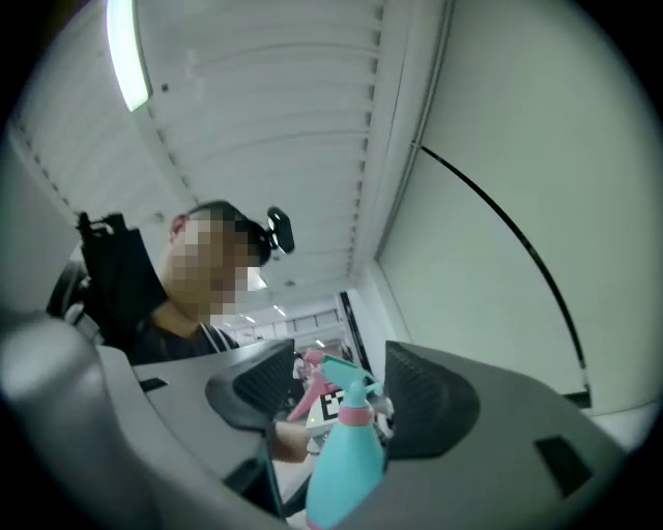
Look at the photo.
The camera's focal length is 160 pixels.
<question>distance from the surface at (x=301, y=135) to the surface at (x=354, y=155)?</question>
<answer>Roughly 0.60 m.</answer>
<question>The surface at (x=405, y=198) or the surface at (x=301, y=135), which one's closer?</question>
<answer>The surface at (x=301, y=135) is closer.</answer>
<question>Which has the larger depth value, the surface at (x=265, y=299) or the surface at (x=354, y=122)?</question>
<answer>It would be the surface at (x=265, y=299).</answer>
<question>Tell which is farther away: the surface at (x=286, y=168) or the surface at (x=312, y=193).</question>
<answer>the surface at (x=312, y=193)</answer>
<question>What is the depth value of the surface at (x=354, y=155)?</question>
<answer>About 1.49 m.</answer>
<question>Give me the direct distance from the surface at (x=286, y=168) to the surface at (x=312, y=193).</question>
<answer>Just about 0.43 m.</answer>
